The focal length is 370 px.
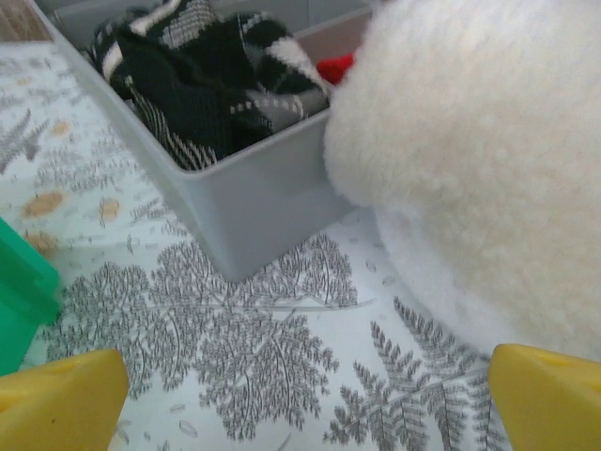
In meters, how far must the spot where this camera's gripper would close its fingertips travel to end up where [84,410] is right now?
0.051

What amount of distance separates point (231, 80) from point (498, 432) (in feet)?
0.601

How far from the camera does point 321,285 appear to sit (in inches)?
7.38

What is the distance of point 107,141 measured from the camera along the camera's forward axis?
0.268 meters

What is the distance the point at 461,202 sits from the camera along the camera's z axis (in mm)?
106

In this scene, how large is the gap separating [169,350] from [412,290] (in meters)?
0.114

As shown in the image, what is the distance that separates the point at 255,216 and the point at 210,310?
0.056 m

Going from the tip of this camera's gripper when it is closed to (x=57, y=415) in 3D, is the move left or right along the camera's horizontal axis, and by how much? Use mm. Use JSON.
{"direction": "left", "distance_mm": 48}

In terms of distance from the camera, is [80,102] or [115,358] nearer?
[115,358]

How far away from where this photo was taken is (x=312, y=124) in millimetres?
142

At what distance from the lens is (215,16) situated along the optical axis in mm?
205

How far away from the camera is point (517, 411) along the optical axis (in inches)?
3.25

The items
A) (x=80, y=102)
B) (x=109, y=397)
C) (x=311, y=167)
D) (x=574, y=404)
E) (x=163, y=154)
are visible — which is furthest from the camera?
(x=80, y=102)

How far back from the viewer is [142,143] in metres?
0.158

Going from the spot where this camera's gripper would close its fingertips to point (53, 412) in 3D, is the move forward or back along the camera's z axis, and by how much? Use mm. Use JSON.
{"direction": "back", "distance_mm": 25}

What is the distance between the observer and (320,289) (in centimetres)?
18.6

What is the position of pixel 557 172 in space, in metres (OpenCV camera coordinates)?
(0.063, -0.013, 0.090)

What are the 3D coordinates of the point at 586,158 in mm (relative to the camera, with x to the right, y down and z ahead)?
(68, -16, 87)

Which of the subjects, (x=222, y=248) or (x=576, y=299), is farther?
(x=222, y=248)

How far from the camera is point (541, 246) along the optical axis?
3.82 inches

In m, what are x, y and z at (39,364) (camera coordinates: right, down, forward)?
(-0.121, 0.064, 0.167)

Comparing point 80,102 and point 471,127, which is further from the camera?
point 80,102

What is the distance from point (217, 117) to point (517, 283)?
11.1cm

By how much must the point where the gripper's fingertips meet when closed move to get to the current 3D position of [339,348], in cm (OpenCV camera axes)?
(1.5, 2.0, 7.3)

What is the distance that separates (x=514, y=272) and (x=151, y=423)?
148 millimetres

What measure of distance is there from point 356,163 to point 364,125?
1.5 cm

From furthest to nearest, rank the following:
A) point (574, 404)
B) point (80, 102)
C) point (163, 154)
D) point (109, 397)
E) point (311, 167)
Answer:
point (80, 102) > point (311, 167) > point (163, 154) > point (109, 397) > point (574, 404)
